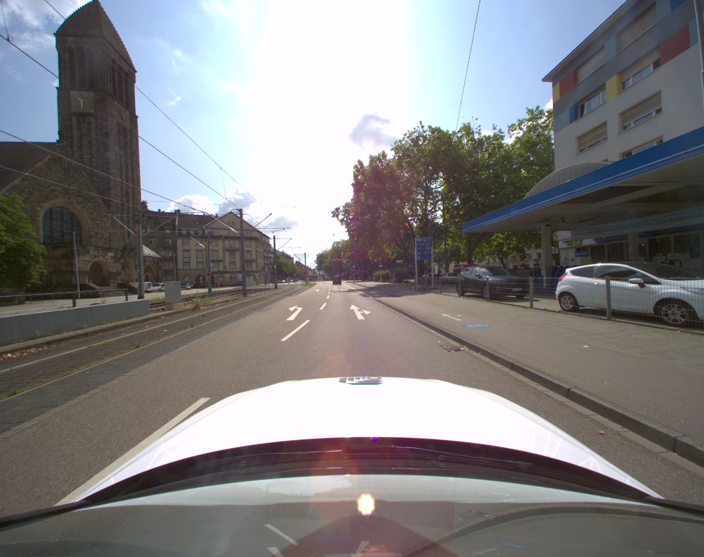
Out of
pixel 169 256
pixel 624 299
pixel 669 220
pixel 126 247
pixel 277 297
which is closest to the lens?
pixel 624 299

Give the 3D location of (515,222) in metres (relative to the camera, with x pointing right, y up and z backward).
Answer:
(10.04, 3.43, -16.69)

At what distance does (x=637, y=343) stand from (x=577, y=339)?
0.82m

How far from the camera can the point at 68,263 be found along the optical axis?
3239 centimetres

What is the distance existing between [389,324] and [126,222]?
56.9m

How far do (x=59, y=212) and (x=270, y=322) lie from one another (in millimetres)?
46398

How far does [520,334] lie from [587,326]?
166 centimetres

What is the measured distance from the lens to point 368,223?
37339 mm

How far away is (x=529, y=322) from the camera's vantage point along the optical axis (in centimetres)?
693

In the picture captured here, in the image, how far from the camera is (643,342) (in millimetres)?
4720

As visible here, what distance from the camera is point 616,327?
228 inches

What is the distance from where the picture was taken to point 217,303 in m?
16.0

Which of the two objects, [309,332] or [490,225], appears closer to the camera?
[309,332]

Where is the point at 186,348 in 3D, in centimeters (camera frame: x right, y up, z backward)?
(-369, -153, -569)

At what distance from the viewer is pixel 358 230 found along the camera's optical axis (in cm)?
3590

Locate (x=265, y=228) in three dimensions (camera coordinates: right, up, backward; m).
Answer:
(-7.98, 4.20, -23.07)

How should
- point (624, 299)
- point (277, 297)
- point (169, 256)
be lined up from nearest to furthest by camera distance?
1. point (624, 299)
2. point (277, 297)
3. point (169, 256)

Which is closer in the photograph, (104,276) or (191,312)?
(191,312)

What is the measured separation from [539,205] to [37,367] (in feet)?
56.7

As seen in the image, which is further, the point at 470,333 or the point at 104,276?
the point at 104,276

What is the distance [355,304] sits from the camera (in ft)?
46.5

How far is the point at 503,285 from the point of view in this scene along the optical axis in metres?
11.7

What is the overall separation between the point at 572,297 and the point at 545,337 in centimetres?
346
